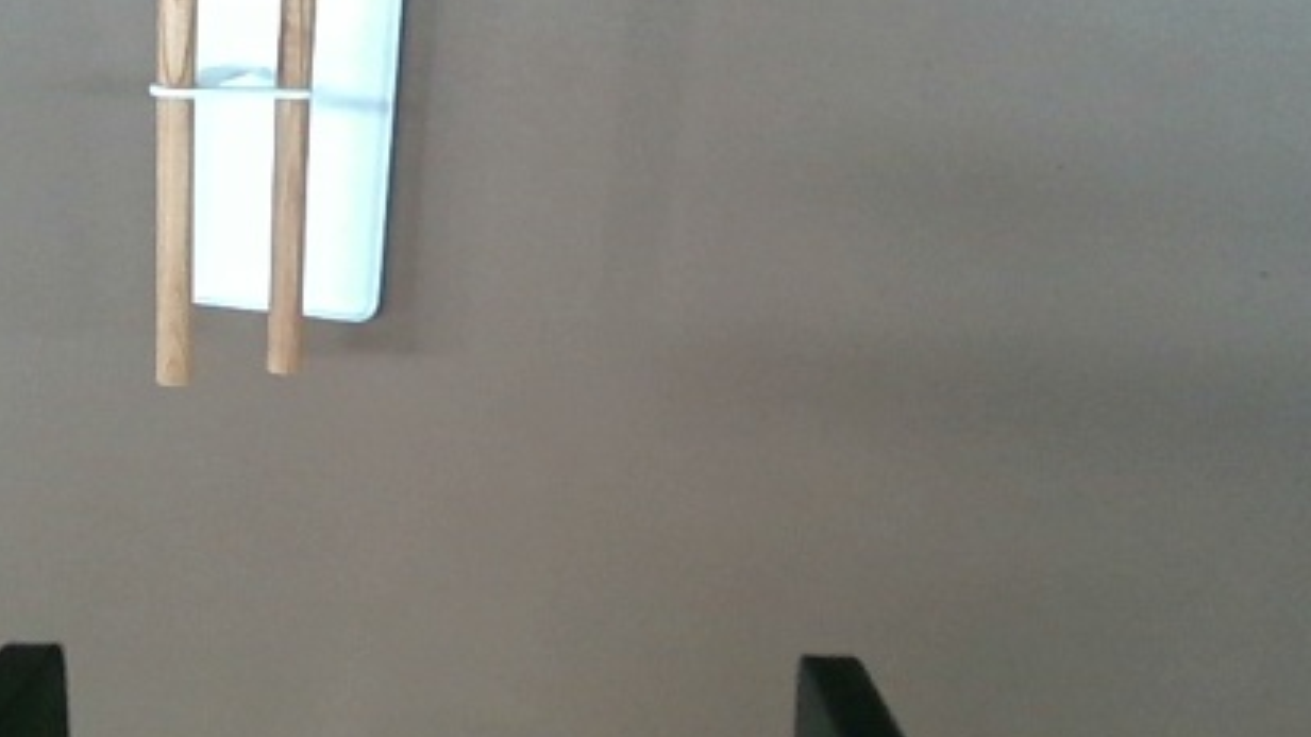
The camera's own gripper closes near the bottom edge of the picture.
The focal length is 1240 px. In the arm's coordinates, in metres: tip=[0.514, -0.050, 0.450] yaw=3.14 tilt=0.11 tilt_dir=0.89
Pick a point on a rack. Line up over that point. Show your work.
Rack: at (279, 103)
Spot straight below the gripper: (555, 224)
Error right in the picture ≈ -0.108 m
Error up in the picture ≈ 0.067 m
Picture right, in the arm's axes = (cos(yaw), sin(yaw)) = (cos(3.14), sin(3.14)) = (-1.000, 0.002)
Picture up, in the arm's axes = (-sin(yaw), cos(yaw)) = (-0.002, -1.000)
Move = error right × picture right + error up × picture up = -0.108 × (-1.000, 0.002) + 0.067 × (-0.002, -1.000) = (0.108, -0.067) m
Goal = tip + move = (0.514, -0.050) + (0.108, -0.067) = (0.622, -0.117) m
Length of the move = √(0.108² + (-0.067)²) = 0.127 m
Already lined up (within 0.02 m)? 0.127 ≥ 0.02, so no
